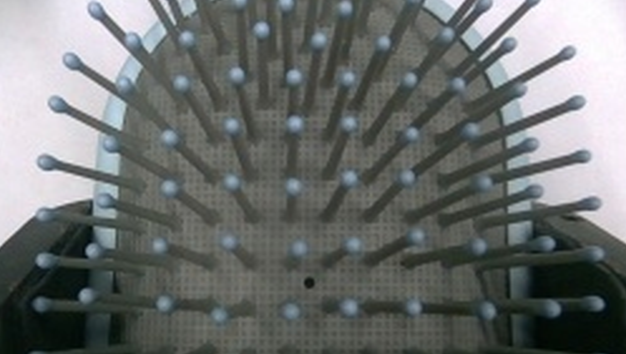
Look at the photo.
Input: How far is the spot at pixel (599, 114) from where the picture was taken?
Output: Approximately 0.163 m
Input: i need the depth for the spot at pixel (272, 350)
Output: Approximately 0.078 m
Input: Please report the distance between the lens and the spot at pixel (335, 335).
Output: Approximately 0.080 m
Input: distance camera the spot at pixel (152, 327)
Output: Approximately 0.078 m
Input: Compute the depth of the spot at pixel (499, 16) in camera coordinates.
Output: Approximately 0.164 m
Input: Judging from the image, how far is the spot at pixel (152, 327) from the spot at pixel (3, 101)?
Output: Approximately 0.098 m
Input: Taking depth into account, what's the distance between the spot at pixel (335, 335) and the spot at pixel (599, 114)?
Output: Approximately 0.120 m
